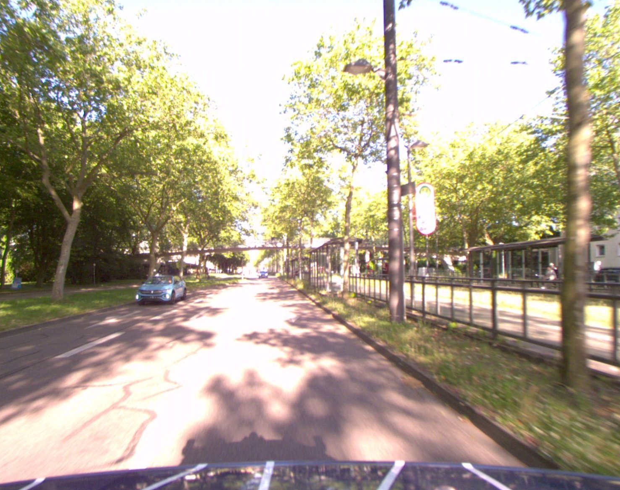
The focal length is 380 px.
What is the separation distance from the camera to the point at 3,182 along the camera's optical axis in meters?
18.5

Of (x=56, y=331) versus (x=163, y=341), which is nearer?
(x=163, y=341)

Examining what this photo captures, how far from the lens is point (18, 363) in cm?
698

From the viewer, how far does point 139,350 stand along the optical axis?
7.99 m

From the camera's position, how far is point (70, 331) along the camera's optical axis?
35.6ft

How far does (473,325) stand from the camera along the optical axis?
6906 millimetres

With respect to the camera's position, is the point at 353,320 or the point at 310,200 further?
the point at 310,200

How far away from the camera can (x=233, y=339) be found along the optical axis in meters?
9.04

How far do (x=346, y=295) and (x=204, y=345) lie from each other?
8.21 metres

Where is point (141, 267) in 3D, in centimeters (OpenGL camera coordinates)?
(-2525, -343, -5475)

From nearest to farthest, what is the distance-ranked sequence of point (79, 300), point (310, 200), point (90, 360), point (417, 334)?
point (90, 360)
point (417, 334)
point (79, 300)
point (310, 200)

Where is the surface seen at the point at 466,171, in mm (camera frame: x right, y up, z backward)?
(11396, 5379, -30307)

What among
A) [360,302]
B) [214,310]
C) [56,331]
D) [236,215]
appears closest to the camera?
[56,331]

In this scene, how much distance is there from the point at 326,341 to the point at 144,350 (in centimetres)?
409

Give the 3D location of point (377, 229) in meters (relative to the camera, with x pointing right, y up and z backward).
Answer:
(9.82, 2.18, -59.28)

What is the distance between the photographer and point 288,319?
41.6 ft

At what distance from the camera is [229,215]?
43.1m

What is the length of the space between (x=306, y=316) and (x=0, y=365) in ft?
28.7

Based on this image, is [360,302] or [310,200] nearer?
[360,302]

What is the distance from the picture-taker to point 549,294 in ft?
16.6

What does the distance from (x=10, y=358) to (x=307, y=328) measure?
278 inches

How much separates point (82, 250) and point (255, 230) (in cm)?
2078

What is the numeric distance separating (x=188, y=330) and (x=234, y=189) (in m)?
15.1
